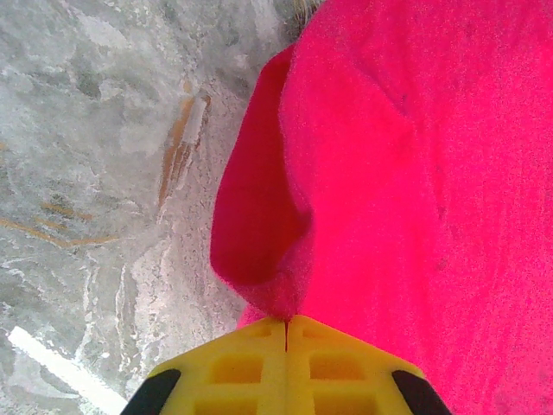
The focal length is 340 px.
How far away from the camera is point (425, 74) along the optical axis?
20.0 centimetres

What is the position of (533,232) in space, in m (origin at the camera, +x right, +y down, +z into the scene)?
(0.215, 0.020, 0.285)

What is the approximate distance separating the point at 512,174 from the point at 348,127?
0.530 ft

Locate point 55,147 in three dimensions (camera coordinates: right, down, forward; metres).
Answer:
(-0.083, -0.022, 0.123)

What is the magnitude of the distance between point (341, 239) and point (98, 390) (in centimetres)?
14.3

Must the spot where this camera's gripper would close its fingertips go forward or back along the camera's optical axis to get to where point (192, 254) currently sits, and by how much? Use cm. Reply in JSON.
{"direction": "forward", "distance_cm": 6.8}

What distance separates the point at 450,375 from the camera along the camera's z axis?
0.911 ft

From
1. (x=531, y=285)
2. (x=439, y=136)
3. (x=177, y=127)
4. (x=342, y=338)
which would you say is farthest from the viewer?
(x=531, y=285)

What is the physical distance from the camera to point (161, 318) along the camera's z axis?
161 millimetres

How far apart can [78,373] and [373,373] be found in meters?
0.144

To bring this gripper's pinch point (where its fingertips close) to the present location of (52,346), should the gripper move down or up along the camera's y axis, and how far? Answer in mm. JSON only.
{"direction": "down", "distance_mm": 23}

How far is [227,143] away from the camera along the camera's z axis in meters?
0.156

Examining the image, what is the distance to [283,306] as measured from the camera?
8.4 centimetres

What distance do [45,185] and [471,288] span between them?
0.285 meters

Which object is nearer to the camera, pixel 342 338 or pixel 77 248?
pixel 342 338

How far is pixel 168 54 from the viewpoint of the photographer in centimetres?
13.4

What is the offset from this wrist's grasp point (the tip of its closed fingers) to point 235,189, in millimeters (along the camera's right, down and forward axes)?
(-22, -43, 63)

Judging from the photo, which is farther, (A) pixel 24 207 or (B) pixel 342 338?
(A) pixel 24 207

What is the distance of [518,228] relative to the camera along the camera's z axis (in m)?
0.275

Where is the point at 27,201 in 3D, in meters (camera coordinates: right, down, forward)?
(-0.093, -0.003, 0.123)

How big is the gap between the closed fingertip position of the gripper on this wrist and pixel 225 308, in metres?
0.092

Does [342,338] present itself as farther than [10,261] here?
No

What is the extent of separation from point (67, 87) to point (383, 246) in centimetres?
18.3

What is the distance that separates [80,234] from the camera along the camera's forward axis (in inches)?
5.32

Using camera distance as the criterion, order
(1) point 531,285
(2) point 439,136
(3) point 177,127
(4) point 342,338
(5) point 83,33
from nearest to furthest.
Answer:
(4) point 342,338 → (5) point 83,33 → (3) point 177,127 → (2) point 439,136 → (1) point 531,285

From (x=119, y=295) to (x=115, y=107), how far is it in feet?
0.262

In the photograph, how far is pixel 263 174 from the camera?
15.7 cm
